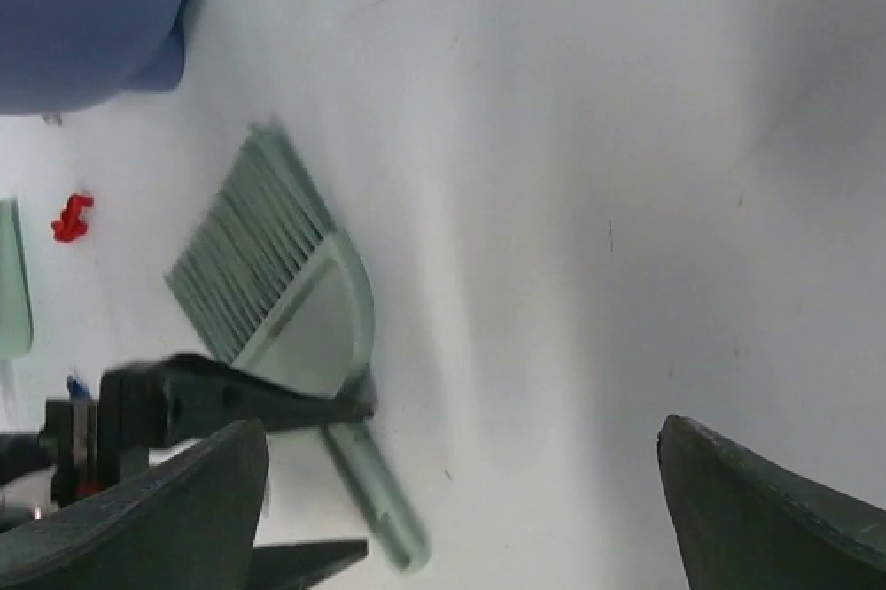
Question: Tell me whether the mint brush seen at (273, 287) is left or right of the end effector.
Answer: left

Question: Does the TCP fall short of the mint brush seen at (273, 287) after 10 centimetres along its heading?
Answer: yes

